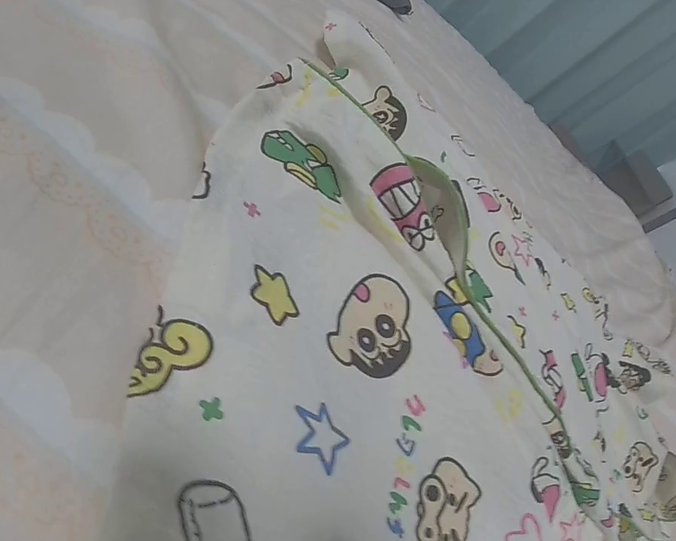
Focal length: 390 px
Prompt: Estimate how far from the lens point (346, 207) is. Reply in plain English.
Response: About 0.182 m.

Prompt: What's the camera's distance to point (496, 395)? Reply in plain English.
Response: That's 0.210 m.

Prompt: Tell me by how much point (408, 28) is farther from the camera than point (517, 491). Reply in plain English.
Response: Just about 0.416 m.

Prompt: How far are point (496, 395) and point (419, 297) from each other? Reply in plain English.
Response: Estimated: 0.073 m.

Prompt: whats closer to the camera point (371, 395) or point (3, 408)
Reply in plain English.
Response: Point (3, 408), I think.

